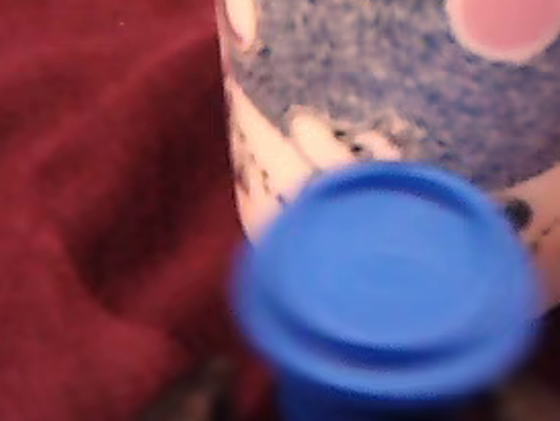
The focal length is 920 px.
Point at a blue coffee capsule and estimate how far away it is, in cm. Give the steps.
Location: (386, 294)
Endpoints: (278, 377), (534, 277)
Size in pixels = √((534 - 278)² + (377 - 277)²) = 275 px
Physical size ≈ 3.3 cm
Depth = focal length · physical size / size in pixels = 920 · 3.3 / 275 = 11.0 cm
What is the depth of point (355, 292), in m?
0.107
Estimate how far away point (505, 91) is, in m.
0.117
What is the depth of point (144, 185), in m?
0.169
